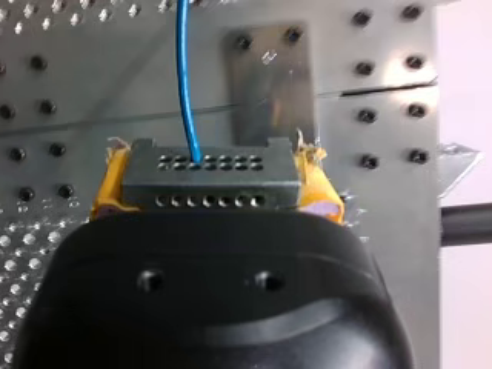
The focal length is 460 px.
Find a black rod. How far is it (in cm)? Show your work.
Pixel: (480, 223)
Endpoints: (480, 205), (483, 242)
Size in pixels = √((483 − 480)² + (242 − 205)²) = 37 px
True size ≈ 2.7 cm
Distance = focal length × true size ÷ size in pixels = 460 × 2.7 ÷ 37 = 33.6 cm
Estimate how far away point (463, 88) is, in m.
0.311
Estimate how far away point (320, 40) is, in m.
0.292
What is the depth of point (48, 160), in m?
0.333
